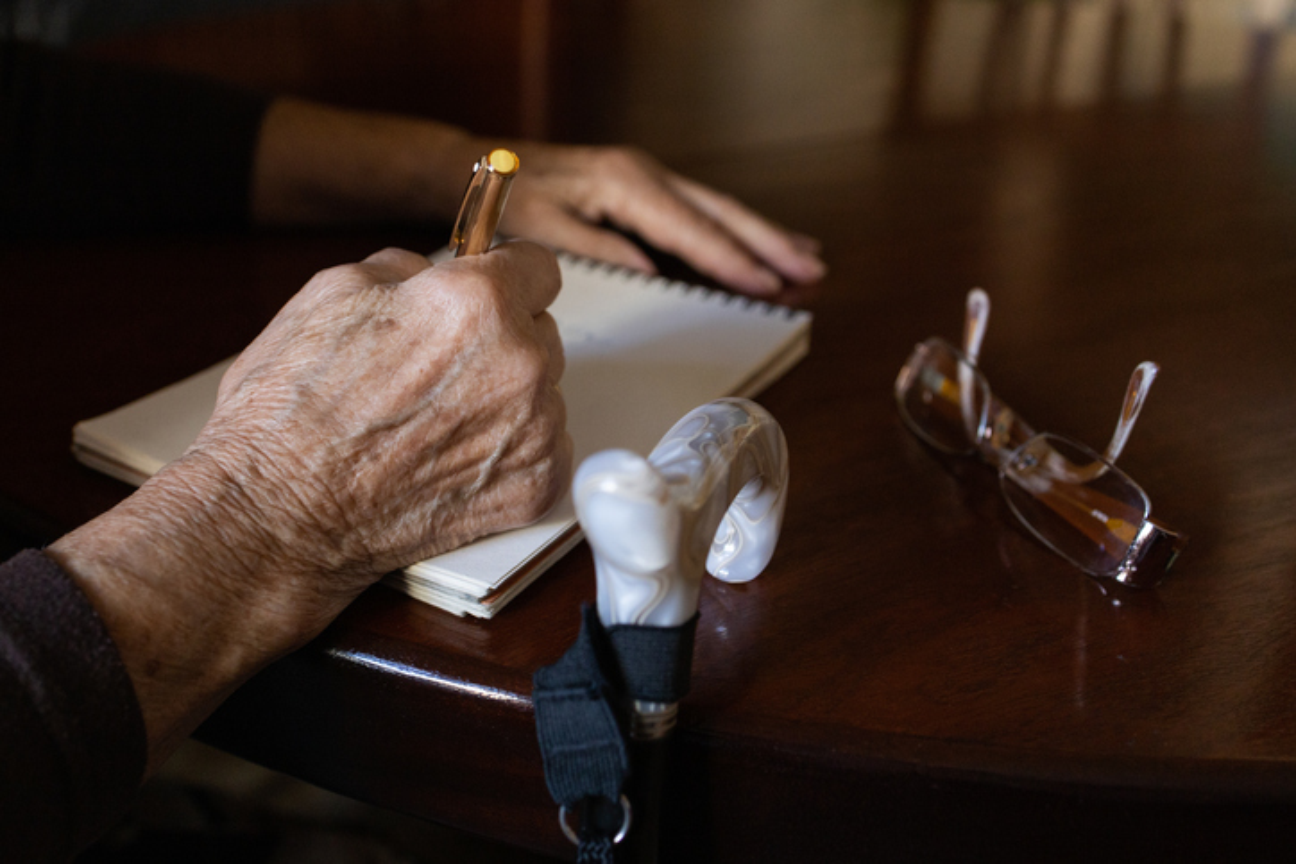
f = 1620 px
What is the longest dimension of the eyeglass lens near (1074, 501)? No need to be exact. Around 2 inches long.
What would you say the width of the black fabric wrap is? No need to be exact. My estimate is 1 inch.
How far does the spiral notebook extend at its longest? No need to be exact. Maybe 10 inches.
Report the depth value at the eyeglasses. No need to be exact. Close to 21 inches.
